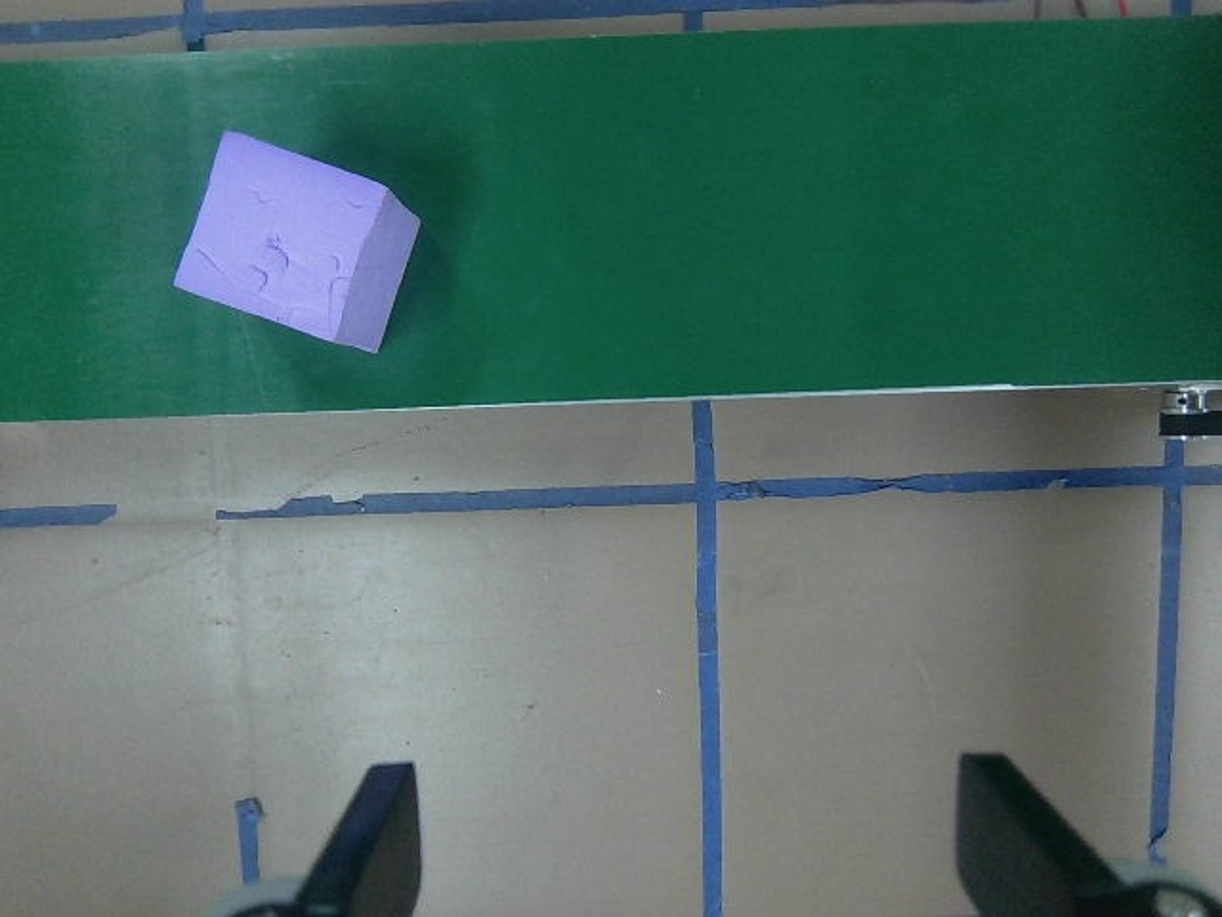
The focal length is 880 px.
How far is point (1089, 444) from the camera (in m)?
0.450
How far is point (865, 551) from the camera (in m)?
0.457
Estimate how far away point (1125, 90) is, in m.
0.370
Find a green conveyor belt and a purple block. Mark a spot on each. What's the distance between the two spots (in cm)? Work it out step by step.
Green conveyor belt: at (940, 205), depth ≈ 37.3 cm
Purple block: at (298, 243), depth ≈ 32.5 cm
Difference across the image ≈ 25.5 cm
Depth difference = 37.3 − 32.5 = 4.8 cm
Total distance = √(difference across the image² + depth difference²) = √(25.5² + 4.8²) = 25.9 cm
